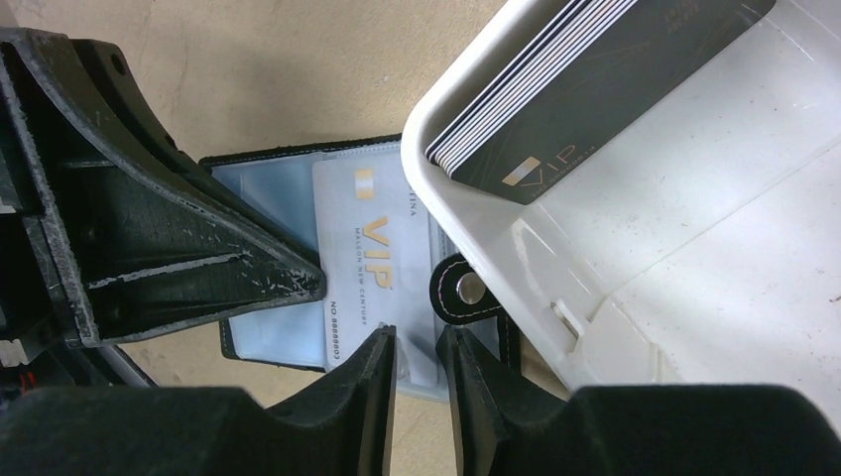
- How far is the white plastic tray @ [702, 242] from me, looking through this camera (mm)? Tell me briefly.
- The depth of the white plastic tray @ [702, 242] is 132 mm.
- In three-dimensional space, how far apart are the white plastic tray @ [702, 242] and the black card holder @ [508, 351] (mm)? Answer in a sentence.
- As the crow flies, the white plastic tray @ [702, 242] to the black card holder @ [508, 351] is 73 mm.
